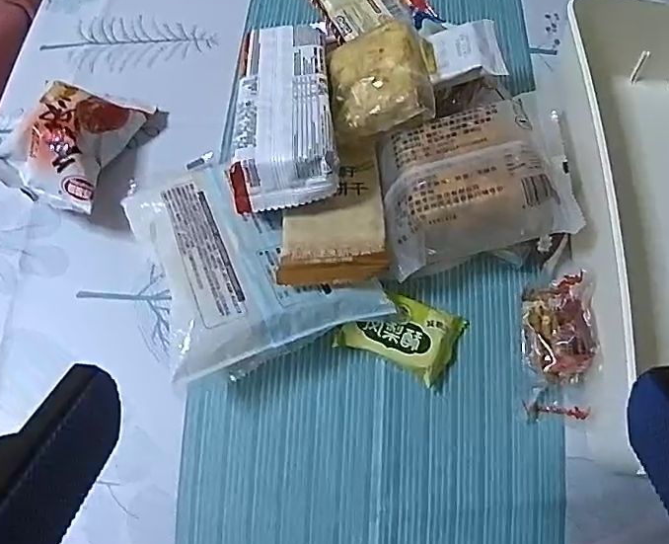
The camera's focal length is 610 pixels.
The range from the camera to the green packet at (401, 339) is 0.36 m.
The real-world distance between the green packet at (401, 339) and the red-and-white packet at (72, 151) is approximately 0.24 m.
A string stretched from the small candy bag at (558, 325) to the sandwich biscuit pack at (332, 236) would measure 0.14 m.
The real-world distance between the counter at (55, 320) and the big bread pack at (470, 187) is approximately 0.28 m.
